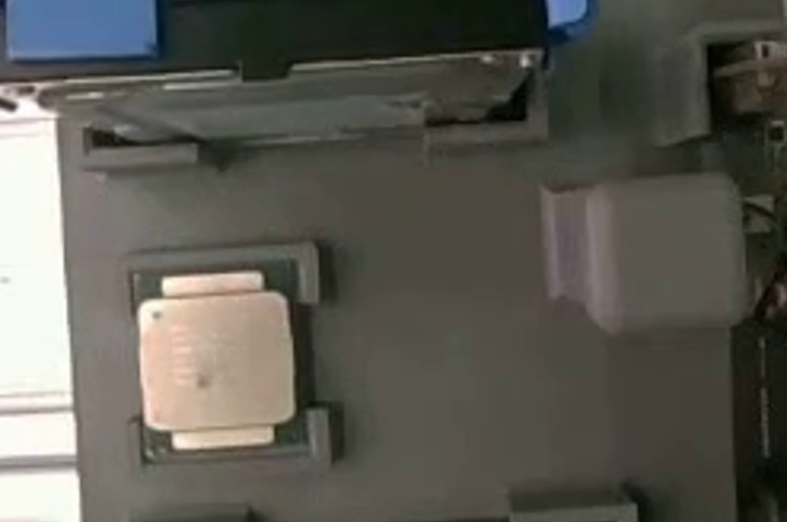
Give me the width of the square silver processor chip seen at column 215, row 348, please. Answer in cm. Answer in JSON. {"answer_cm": 4.3}
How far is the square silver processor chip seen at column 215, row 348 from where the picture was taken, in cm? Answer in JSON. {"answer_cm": 35.3}
